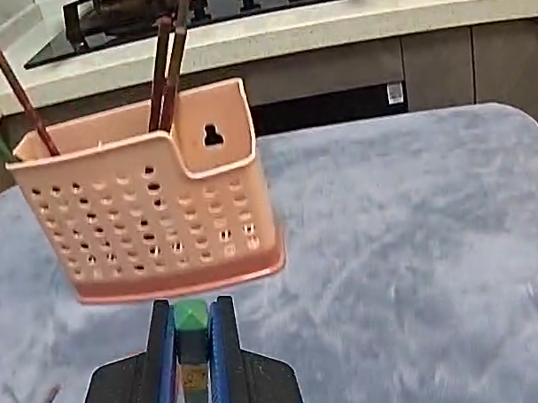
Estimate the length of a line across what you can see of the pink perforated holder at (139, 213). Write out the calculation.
Real size ≈ 17.9 cm
Opposite edges: (44, 230), (263, 174)
Size in the image = √((263 − 44)² + (230 − 174)²) = 226 px
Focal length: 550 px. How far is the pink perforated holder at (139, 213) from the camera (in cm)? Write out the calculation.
Distance = focal length × real size ÷ size in the image = 550 × 17.9 ÷ 226 = 43.6 cm
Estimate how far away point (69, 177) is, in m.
0.396
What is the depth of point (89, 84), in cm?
86.5
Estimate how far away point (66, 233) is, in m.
0.430
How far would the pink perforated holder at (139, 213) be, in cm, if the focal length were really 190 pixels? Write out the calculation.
Distance = focal length × real size ÷ size in the image = 190 × 17.9 ÷ 226 = 15.0 cm
